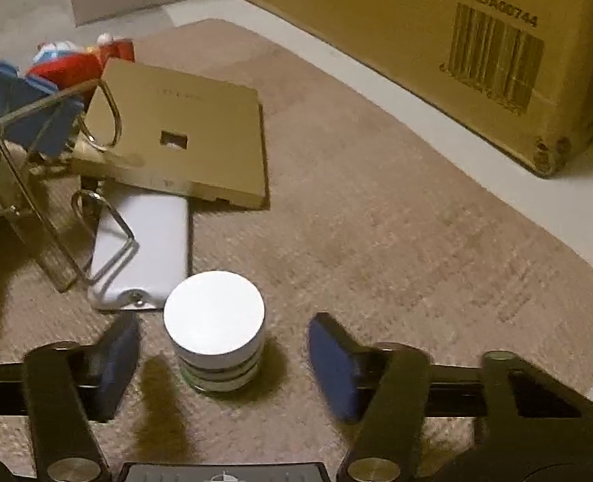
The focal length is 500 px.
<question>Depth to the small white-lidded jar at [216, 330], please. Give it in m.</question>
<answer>0.150 m</answer>
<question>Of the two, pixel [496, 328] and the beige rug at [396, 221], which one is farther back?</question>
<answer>the beige rug at [396, 221]</answer>
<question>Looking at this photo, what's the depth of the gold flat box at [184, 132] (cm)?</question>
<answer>23.6 cm</answer>
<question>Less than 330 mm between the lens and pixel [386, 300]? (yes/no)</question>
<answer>yes</answer>
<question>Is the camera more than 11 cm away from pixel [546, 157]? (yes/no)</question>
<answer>yes</answer>
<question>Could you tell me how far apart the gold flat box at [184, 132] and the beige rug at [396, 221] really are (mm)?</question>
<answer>108 mm</answer>
